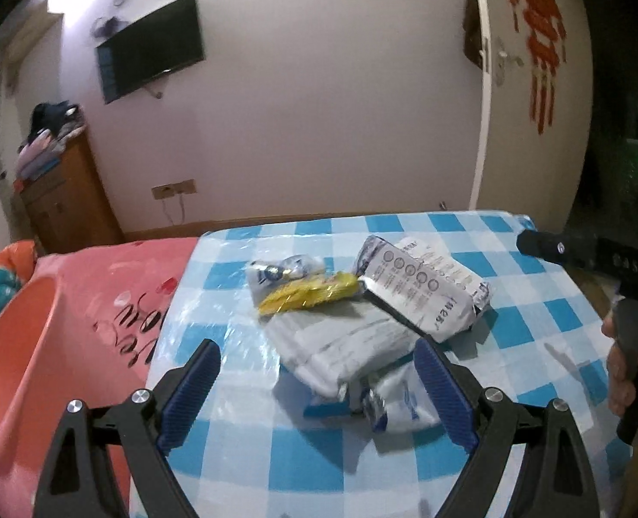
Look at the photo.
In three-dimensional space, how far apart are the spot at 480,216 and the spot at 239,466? Close to 51.8 centimeters.
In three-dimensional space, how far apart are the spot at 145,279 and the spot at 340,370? Close to 53.8 centimeters.
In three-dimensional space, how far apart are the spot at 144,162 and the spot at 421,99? Close to 163.0 centimeters.
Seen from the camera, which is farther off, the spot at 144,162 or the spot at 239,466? The spot at 144,162 sits farther back.
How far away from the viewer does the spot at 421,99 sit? That's 108.0 centimeters.
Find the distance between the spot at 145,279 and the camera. About 50.8 centimeters from the camera.
